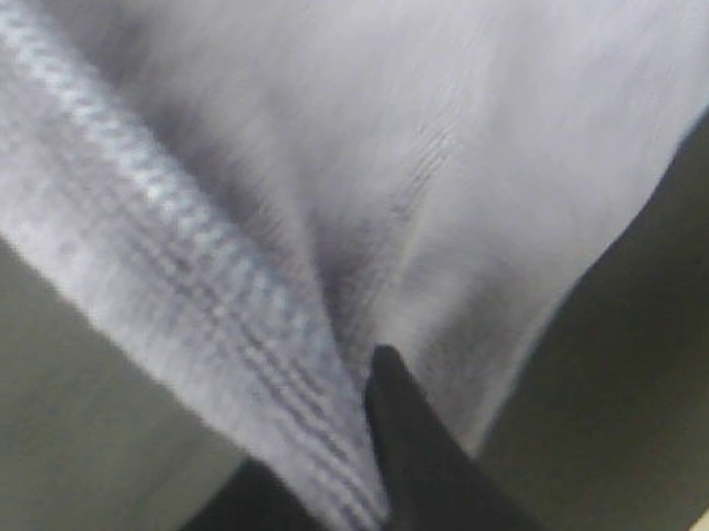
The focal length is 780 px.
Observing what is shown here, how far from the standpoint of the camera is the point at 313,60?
259 millimetres

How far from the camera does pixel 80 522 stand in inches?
10.50

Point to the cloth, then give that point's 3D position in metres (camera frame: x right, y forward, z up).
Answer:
(365, 88), at (0.004, 0.261, 0.060)

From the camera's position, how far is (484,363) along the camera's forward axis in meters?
0.265

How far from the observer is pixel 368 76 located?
0.854ft

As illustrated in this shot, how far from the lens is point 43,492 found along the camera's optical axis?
26.6 cm

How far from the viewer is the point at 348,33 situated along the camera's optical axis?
0.260 m

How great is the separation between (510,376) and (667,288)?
0.200 feet

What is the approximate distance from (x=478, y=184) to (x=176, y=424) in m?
0.129

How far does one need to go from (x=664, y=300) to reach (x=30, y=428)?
0.704 ft

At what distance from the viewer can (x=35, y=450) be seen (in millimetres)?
265

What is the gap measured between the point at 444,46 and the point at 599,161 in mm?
65

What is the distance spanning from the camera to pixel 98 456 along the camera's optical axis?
266 millimetres

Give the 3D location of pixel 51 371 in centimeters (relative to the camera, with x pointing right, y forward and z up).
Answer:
(-10.0, 26.4, -3.5)

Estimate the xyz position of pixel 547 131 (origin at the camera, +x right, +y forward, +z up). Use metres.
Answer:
(0.066, 0.265, 0.046)
